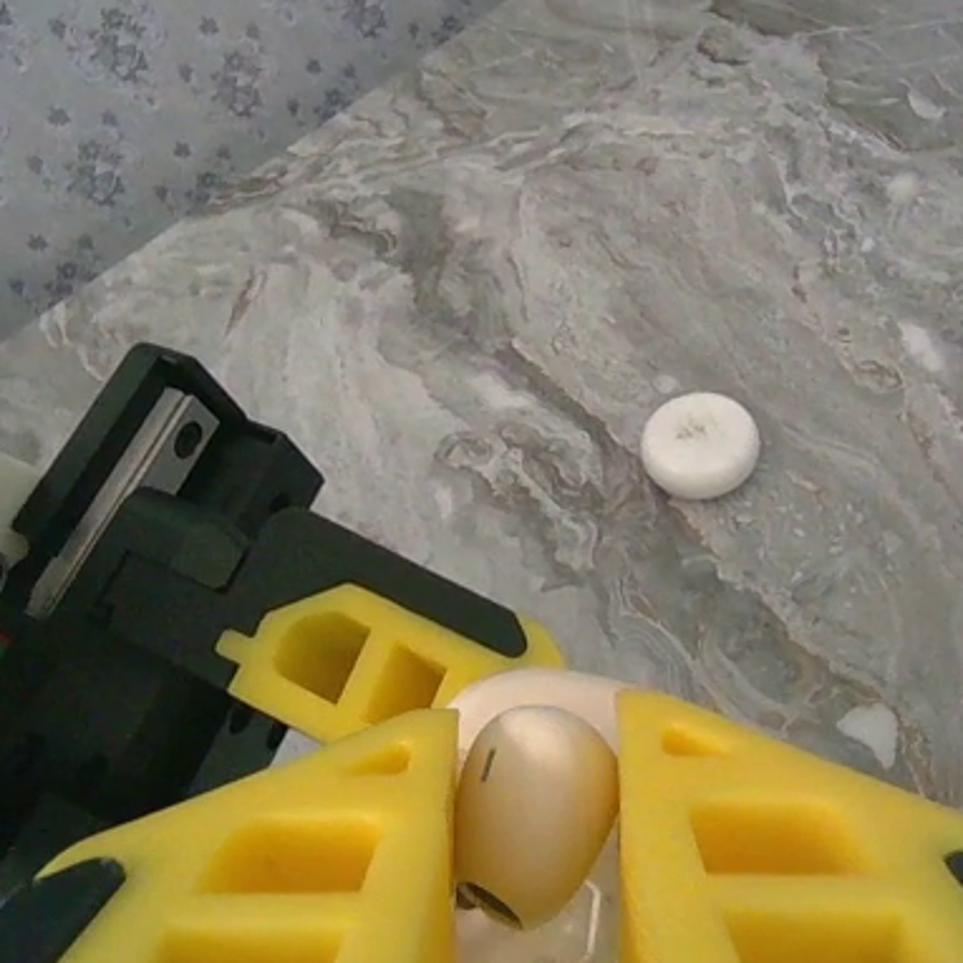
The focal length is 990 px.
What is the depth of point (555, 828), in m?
0.08
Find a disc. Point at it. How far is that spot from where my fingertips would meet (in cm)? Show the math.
Where the fingertips would meet: at (533, 752), depth ≈ 9.3 cm
Disc: at (699, 444), depth ≈ 40.8 cm
Ahead = object depth − fingertip depth = 40.8 − 9.3 = 31.5 cm
Right of the fingertips ≈ 7.2 cm
Down from the fingertips ≈ -0.8 cm
Straight-line distance = √(ahead² + right² + down²) = √(31.5² + 7.2² + (-0.8)²) = 32.3 cm
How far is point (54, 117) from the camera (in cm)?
62.7
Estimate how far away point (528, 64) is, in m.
0.68
